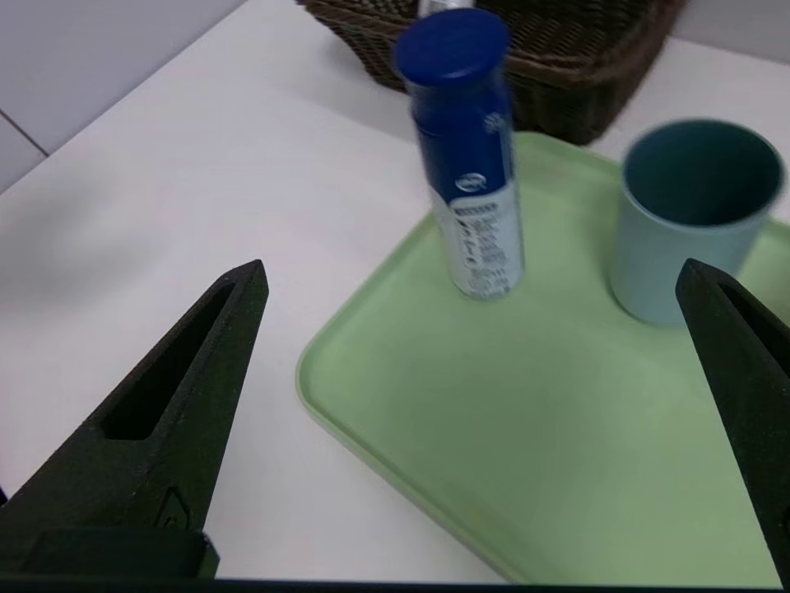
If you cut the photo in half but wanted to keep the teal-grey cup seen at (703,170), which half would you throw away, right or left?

left

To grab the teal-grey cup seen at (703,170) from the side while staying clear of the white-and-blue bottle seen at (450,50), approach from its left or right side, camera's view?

right

